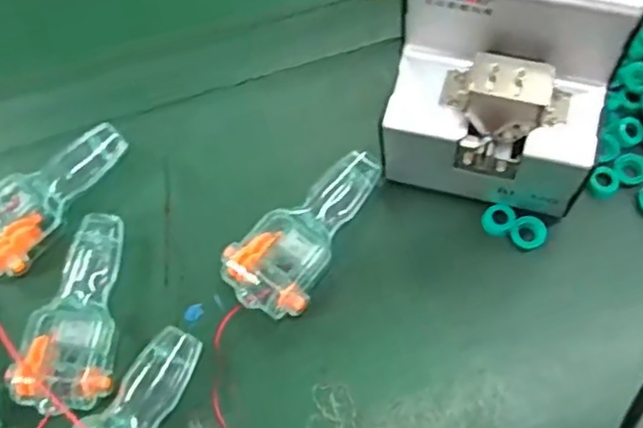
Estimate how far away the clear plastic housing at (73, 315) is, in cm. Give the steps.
Edge pixels: (90, 213), (73, 410)
Physical size: about 12.6 cm
Size in the image = sqrt((90 - 73)^2 + (410 - 213)^2) = 198 px
Focal length: about 640 px
Distance from the camera = focal length * physical size / size in the image = 640 * 12.6 / 198 = 40.7 cm
